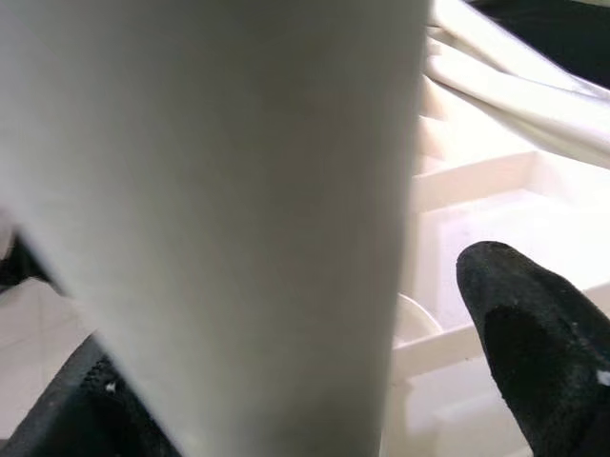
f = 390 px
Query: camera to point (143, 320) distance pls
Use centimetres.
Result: 6.3 cm.
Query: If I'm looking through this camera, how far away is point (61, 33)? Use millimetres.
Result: 55 mm.
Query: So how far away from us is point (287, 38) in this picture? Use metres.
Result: 0.056 m.
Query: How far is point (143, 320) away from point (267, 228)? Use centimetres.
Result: 2.6 cm.
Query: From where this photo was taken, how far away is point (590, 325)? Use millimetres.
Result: 63 mm.
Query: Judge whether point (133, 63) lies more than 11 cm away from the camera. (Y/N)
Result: N.
